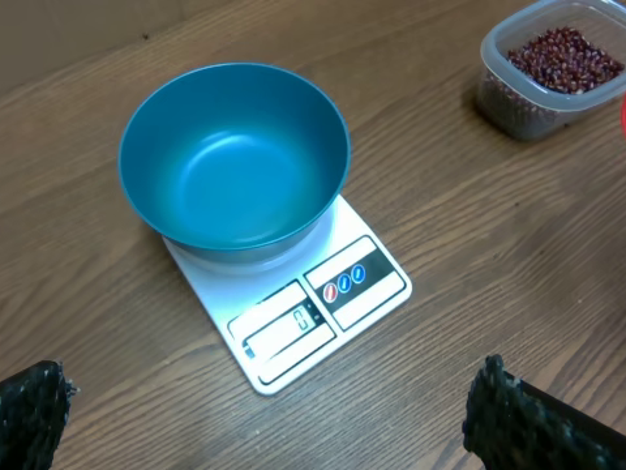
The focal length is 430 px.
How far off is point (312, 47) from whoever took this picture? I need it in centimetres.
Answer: 50.9
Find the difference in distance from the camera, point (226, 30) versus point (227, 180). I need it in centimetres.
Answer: 15.6
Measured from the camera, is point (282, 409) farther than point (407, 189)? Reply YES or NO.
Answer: NO
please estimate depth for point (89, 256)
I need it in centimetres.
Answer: 36.6
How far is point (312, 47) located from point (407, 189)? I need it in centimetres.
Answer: 22.1
